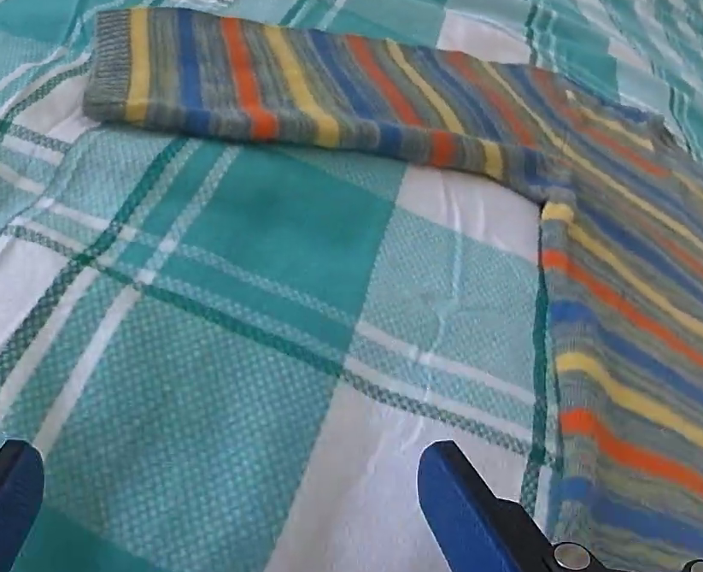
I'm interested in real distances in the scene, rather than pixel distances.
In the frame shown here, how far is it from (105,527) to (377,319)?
117mm

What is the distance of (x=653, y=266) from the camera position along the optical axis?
275 mm

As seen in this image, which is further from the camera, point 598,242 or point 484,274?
point 598,242

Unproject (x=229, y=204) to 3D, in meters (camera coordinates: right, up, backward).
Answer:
(-0.047, 0.032, -0.201)

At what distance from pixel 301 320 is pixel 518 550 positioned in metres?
0.12

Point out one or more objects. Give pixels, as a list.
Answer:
- striped sweater [688, 335]

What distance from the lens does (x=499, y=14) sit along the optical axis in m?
0.41

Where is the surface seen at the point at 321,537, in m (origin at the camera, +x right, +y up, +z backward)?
(-0.006, -0.072, -0.141)

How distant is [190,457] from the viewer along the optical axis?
0.14 m

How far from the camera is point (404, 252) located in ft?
0.72

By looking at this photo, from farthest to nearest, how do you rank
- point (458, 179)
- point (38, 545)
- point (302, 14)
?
point (302, 14)
point (458, 179)
point (38, 545)

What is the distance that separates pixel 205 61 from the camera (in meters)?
0.24

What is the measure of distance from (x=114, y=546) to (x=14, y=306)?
0.09m

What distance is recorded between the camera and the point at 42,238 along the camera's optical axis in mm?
164

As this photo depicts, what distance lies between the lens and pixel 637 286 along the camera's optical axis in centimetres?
25.9

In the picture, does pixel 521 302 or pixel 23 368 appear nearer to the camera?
pixel 23 368

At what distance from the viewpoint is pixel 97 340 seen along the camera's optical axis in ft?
0.49

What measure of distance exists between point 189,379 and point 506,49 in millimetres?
353
